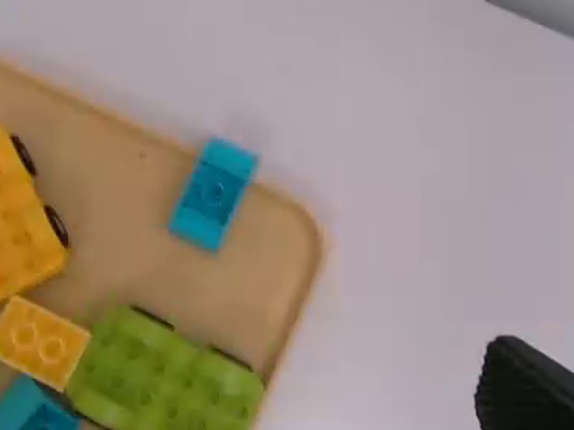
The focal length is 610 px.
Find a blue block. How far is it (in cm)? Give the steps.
Location: (202, 219)
Opposite edges: (192, 241), (236, 146)
Span in the image = √((236 − 192)² + (241 − 146)²) = 105 px
Actual span ≈ 6.0 cm
Depth = focal length × actual span / span in the image = 610 × 6.0 / 105 = 34.9 cm
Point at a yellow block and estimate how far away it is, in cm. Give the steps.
Location: (28, 339)
Opposite edges: (22, 370), (51, 313)
Span in the image = √((51 − 22)² + (370 − 313)²) = 64 px
Actual span ≈ 3.2 cm
Depth = focal length × actual span / span in the image = 610 × 3.2 / 64 = 30.5 cm
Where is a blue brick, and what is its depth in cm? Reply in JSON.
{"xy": [28, 427], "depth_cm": 30.6}
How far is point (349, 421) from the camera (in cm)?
33.6
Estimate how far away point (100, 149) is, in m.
0.378
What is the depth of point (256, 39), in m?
0.411
